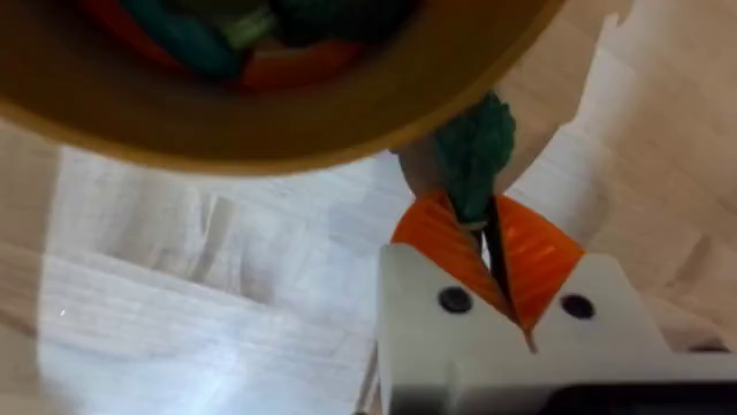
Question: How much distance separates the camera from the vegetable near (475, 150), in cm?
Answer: Approx. 16.8 centimetres.

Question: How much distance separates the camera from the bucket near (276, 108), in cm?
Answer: Approx. 11.8 centimetres.

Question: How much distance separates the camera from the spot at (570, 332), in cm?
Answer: Approx. 9.9 centimetres.

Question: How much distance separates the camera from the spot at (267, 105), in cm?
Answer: Approx. 12.1 centimetres.

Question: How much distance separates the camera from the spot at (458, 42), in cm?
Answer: Approx. 10.3 centimetres.

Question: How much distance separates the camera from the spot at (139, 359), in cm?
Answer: Approx. 20.4 centimetres.

